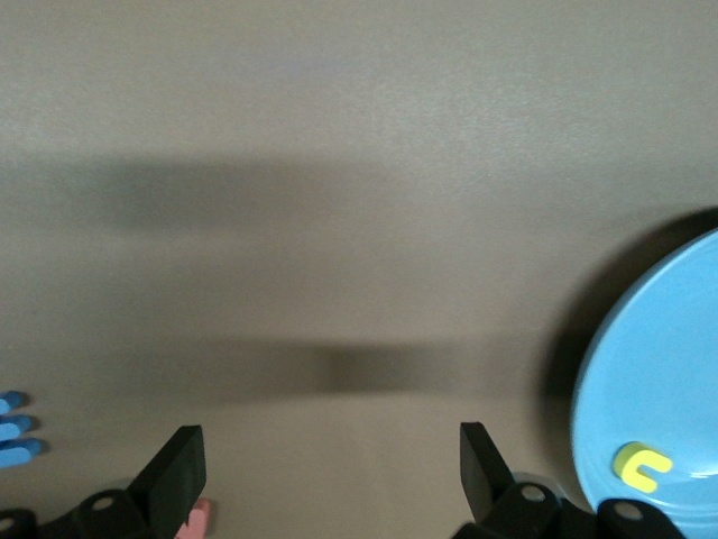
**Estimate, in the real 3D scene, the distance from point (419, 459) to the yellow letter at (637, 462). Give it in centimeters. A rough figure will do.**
Looks like 12 centimetres.

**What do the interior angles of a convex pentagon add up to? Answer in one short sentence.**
They add up to 540 degrees.

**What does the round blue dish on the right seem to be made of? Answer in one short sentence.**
It looks like smooth plastic, though I can't be certain from the photo.

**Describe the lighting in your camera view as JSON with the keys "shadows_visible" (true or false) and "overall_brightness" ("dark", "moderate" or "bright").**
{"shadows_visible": true, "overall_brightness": "moderate"}

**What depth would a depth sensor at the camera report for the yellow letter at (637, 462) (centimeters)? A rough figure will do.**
Looks like 23 centimetres.

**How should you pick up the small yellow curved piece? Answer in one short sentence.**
I should close my fingers gently on its sides and lift straight up so that I don't tip the dish beneath it.

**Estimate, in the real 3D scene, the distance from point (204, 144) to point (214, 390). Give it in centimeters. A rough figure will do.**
Estimated: 12 centimetres.

